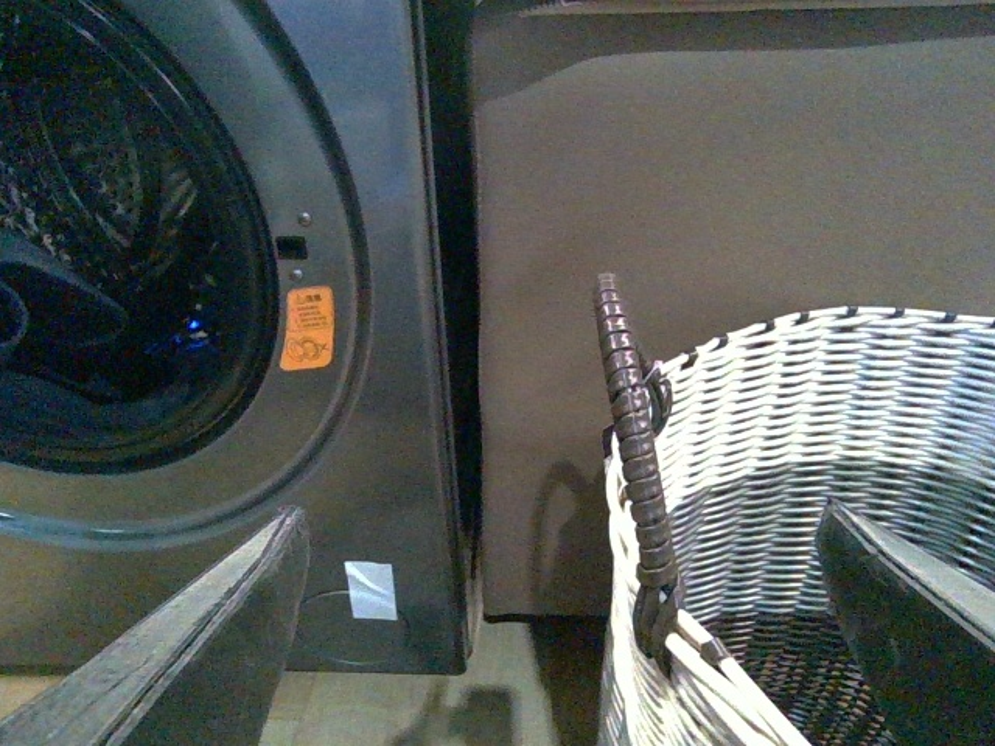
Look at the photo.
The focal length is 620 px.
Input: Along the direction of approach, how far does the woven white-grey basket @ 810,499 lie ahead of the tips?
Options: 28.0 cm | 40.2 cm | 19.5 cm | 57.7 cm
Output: 28.0 cm
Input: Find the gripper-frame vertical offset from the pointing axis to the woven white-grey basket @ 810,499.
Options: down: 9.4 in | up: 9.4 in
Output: down: 9.4 in
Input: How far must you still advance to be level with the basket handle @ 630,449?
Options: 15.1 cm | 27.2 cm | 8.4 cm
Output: 8.4 cm
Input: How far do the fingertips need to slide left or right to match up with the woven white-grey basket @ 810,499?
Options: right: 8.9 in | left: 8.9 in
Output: right: 8.9 in
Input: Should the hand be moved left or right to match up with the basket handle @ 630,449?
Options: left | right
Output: right
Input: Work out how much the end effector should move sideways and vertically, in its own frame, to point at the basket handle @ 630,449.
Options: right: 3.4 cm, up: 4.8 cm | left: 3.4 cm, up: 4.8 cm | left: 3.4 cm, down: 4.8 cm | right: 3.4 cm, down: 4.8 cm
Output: right: 3.4 cm, down: 4.8 cm
